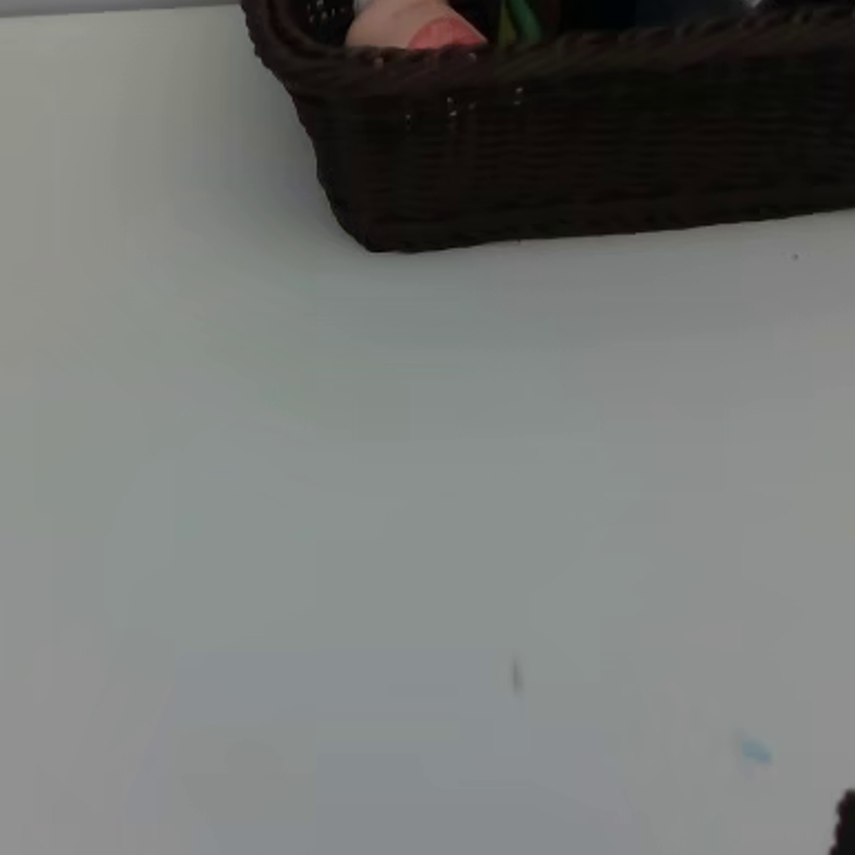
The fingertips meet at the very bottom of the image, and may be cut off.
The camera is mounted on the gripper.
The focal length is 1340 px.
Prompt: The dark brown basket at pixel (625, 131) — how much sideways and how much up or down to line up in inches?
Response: right 4.0 in, up 0.6 in

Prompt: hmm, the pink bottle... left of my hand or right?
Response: right

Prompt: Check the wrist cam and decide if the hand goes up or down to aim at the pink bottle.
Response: up

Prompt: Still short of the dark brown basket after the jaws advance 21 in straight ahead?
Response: no

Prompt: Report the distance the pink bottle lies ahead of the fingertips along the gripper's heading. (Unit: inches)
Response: 16.6 in

